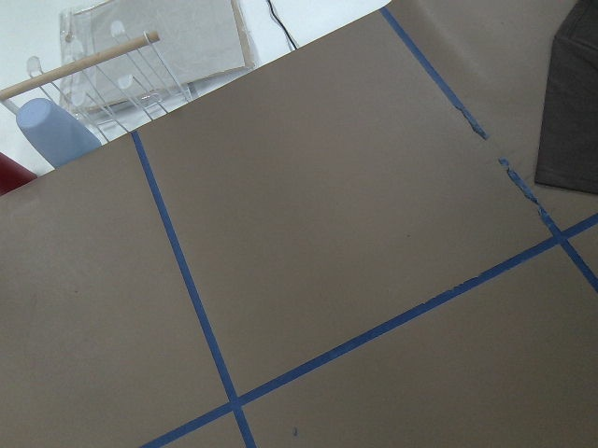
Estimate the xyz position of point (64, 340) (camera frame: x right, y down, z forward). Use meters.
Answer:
(-0.288, 0.140, 0.532)

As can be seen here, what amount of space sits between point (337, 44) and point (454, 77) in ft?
0.56

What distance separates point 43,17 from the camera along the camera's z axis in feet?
2.83

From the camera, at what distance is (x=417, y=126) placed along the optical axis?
0.56m

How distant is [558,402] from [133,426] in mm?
448

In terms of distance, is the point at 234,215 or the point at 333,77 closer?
the point at 234,215

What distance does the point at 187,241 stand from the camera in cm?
55.3

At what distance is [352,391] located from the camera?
46.2cm

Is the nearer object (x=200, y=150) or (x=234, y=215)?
(x=234, y=215)

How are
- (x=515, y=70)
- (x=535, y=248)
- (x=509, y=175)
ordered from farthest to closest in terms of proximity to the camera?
(x=515, y=70) → (x=509, y=175) → (x=535, y=248)

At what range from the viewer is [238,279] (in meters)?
0.53

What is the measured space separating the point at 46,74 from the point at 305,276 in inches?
17.71

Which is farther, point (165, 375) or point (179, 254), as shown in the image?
point (179, 254)

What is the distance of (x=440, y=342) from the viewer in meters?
0.47

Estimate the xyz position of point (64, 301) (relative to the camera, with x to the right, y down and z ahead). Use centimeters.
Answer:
(-29.8, 9.6, 55.0)

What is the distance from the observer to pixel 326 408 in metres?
0.46

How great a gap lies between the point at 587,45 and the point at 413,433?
1.730 ft

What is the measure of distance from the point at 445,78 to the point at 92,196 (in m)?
0.50

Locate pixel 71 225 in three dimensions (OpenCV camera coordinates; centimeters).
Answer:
(-30.9, -0.2, 58.8)

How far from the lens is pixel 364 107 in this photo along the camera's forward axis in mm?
579

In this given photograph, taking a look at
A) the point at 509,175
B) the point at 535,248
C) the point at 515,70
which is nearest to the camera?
the point at 535,248

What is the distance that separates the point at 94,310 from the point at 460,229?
17.83 inches

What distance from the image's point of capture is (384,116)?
57.0cm
